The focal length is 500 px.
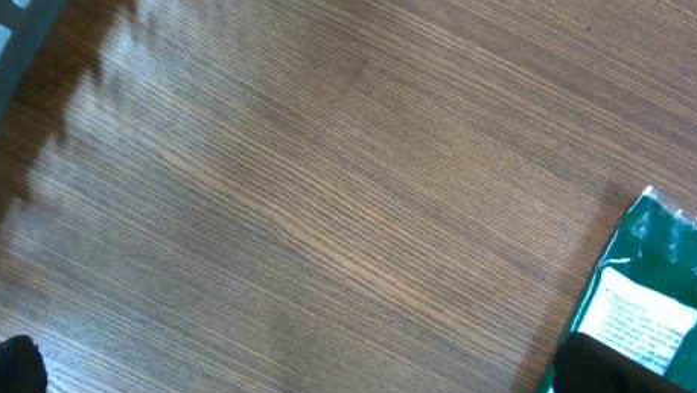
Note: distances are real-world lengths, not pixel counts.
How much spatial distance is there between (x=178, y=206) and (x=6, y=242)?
90 mm

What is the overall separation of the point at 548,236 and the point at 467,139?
6.6cm

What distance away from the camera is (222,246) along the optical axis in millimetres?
248

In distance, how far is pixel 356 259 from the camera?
0.837 feet

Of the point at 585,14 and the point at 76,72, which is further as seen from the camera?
the point at 585,14

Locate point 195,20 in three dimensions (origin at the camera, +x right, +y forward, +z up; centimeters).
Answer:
(-7.8, 24.4, 9.0)

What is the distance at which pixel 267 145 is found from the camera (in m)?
0.25

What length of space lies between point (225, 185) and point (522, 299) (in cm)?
16.4

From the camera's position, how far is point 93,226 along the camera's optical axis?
0.24 meters

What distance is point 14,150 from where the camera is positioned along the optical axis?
235 mm

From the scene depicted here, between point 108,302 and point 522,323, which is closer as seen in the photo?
point 108,302

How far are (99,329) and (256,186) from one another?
108 millimetres

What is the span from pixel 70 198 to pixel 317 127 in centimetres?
13.1

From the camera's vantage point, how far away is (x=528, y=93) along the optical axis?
263 millimetres

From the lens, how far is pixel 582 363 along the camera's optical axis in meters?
0.09

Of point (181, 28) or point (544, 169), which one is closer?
point (181, 28)

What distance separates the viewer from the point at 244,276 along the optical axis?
0.25 metres

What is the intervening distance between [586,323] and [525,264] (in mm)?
42

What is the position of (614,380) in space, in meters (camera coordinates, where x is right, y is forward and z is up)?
(0.041, 0.080, -0.028)

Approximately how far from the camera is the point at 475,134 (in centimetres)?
26.1

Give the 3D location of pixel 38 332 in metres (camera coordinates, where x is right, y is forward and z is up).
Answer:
(-0.158, 0.238, -0.070)
